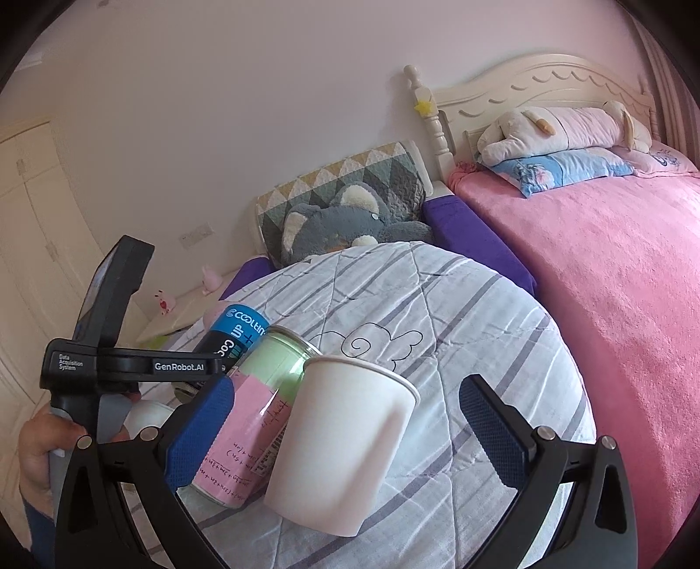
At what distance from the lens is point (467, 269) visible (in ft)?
0.853

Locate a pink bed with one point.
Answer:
[613, 285]

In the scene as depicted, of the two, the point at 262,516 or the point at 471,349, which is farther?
the point at 471,349

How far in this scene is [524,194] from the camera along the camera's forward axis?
62.2 centimetres

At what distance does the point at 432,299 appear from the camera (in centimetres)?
24.5

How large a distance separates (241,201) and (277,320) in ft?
3.431

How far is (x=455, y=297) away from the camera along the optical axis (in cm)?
23.4

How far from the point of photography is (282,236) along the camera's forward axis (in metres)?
0.960

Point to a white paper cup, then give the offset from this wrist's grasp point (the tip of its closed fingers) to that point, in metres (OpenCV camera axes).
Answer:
(341, 442), offset (-0.003, 0.028, -0.020)

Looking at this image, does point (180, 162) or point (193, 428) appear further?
point (180, 162)

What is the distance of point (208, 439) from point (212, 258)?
146.6 cm

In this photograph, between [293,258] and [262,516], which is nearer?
[262,516]

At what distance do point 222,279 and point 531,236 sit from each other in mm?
1362

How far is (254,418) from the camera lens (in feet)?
0.496

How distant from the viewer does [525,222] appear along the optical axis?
1.751 feet

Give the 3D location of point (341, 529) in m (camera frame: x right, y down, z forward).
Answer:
(-0.002, 0.102, 0.088)

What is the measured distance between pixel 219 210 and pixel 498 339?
133.5cm

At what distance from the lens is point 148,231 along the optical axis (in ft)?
4.106

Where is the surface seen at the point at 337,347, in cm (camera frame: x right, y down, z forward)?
(-0.7, 4.3, 24.4)
